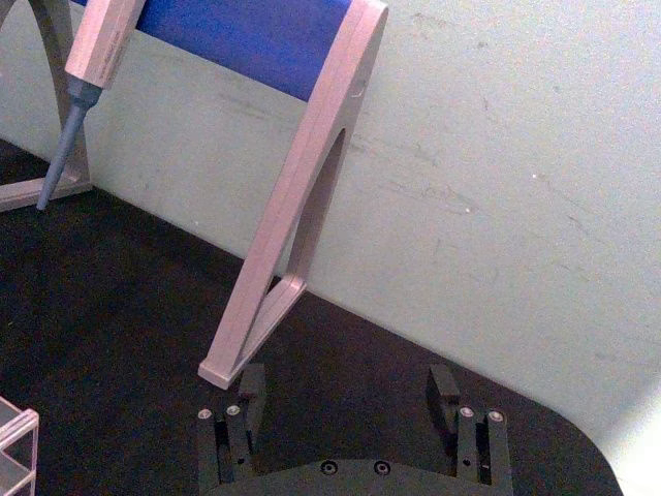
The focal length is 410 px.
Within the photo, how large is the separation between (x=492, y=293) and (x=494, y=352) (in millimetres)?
66

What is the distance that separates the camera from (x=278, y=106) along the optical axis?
15.62 inches

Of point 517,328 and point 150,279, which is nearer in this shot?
point 150,279

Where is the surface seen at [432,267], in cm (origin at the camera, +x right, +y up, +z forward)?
(10.3, -1.9, 40.5)

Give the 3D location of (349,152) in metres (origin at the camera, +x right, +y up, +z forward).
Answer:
(0.020, 0.092, 0.390)

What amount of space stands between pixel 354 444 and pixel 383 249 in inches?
7.45

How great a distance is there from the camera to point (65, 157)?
283mm

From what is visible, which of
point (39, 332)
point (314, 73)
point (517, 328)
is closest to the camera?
point (314, 73)

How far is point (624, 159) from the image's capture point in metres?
0.330

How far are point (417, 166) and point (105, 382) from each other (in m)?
0.304

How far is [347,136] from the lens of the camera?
308mm

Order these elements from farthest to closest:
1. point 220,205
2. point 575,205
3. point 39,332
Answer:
point 220,205, point 575,205, point 39,332

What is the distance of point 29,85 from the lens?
0.470 m

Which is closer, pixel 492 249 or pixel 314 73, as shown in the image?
pixel 314 73

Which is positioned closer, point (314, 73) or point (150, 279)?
point (314, 73)

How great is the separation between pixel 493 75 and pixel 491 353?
26.7 centimetres

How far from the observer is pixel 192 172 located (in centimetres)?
44.6

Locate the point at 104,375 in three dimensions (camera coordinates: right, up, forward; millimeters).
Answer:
(-150, -86, 271)

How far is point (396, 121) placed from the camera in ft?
1.211

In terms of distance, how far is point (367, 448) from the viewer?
293 mm

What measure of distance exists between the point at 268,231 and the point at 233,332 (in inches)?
3.00

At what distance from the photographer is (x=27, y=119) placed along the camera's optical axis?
487 millimetres

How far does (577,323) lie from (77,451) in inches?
16.19
